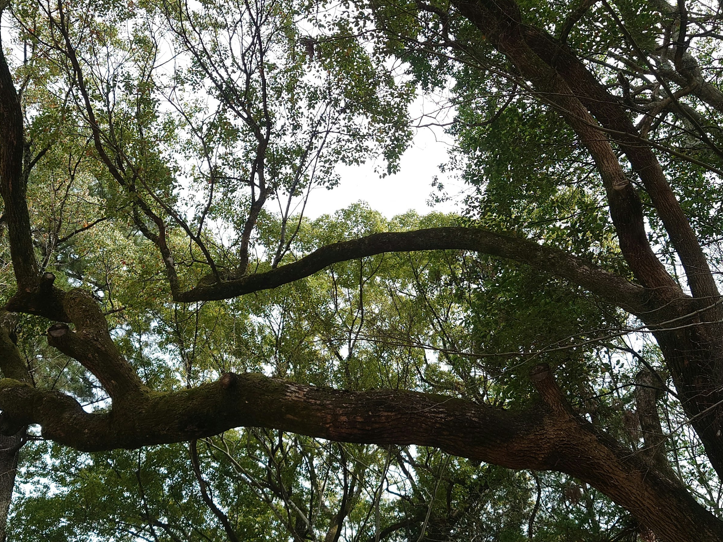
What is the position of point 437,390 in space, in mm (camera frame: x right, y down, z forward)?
(881, 1408, 7727)

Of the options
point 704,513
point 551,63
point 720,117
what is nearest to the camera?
point 704,513

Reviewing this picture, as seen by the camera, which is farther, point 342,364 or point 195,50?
point 342,364

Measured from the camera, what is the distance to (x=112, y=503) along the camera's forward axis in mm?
8345

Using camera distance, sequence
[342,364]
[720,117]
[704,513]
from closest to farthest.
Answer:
1. [704,513]
2. [720,117]
3. [342,364]

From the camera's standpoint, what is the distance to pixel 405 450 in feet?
28.5

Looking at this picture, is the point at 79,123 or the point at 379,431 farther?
the point at 79,123

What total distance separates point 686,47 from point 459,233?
75.9 inches

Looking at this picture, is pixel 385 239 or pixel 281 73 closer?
pixel 385 239

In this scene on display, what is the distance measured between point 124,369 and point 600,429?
3.19 meters

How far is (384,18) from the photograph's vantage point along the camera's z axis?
599 centimetres

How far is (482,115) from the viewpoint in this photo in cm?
704

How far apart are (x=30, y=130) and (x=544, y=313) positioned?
5.28 meters

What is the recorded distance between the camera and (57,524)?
28.6 feet

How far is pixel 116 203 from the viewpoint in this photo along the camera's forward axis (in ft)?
20.8

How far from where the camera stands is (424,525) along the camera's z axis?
7.56 meters

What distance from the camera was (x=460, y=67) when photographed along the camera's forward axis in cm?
656

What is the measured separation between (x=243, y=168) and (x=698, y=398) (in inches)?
189

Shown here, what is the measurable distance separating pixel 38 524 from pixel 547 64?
8.52 meters

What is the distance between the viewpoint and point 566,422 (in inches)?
157

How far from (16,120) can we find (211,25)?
102 inches

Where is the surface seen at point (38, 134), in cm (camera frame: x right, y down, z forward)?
(-329, -139, 656)

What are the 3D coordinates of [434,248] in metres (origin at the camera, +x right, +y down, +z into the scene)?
(0.56, -0.17, 5.22)
